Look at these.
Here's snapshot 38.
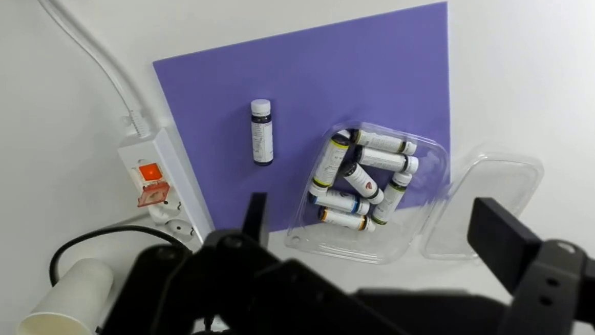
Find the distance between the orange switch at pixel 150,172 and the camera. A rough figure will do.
44 cm
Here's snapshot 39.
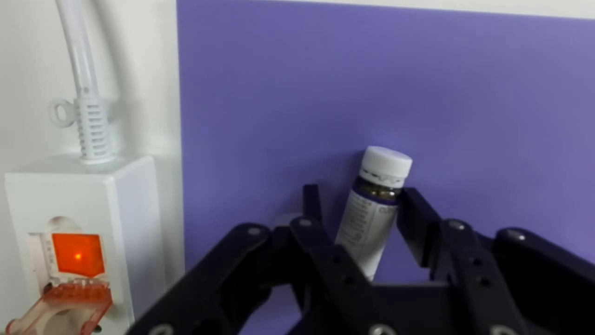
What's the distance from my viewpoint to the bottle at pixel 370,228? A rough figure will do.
16 cm
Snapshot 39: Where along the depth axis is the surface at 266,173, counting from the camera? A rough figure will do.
18 cm
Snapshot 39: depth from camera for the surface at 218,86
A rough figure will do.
17 cm
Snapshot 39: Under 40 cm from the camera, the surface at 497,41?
Yes
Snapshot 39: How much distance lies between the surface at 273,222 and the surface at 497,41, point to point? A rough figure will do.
14 cm
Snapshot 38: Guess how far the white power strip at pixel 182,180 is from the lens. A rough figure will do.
47 cm
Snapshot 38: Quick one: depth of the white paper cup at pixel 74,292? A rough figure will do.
49 cm
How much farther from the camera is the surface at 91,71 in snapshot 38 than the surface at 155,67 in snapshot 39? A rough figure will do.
25 cm
